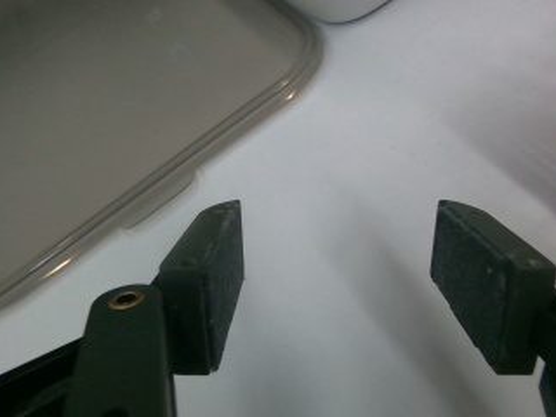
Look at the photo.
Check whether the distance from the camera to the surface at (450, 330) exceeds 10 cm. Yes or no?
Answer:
Yes.
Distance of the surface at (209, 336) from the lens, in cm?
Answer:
7.1 cm.
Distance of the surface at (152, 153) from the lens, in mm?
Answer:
202 mm.
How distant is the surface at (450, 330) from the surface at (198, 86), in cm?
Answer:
17.5 cm.
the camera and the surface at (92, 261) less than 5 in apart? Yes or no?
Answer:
No.
